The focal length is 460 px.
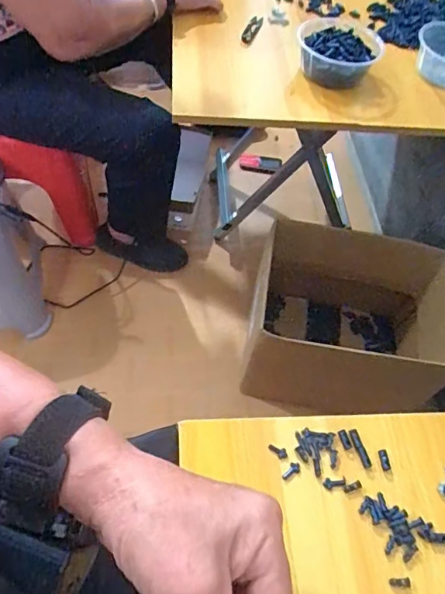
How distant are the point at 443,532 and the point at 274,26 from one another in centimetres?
88.8

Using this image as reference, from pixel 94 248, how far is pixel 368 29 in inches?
30.90

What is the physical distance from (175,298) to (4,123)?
516mm

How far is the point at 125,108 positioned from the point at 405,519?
0.85m

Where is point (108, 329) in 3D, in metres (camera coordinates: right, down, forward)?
(-0.259, 0.073, 1.056)

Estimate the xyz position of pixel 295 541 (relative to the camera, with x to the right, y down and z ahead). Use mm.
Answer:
(63, 209, 396)

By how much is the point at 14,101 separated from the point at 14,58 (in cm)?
9.7

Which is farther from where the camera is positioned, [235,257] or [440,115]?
[235,257]

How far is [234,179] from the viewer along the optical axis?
1.40 meters

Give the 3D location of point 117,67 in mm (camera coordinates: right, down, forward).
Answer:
(-274, -600, 1209)

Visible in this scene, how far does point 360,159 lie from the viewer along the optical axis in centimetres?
135.9

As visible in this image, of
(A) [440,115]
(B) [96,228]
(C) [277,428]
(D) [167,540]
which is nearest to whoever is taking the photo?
(D) [167,540]

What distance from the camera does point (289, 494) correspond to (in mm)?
416

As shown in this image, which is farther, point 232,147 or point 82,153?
point 232,147

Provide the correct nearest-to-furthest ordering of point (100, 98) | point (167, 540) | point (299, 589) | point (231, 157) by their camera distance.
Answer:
1. point (167, 540)
2. point (299, 589)
3. point (100, 98)
4. point (231, 157)

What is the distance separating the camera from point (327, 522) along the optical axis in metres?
0.41

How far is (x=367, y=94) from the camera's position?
0.78 metres

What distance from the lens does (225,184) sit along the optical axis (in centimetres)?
126.0

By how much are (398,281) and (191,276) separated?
495mm

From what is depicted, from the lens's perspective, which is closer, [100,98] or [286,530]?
[286,530]

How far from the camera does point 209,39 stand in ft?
2.84

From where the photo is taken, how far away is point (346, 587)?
0.38 metres

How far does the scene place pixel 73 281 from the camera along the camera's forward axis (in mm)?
1109
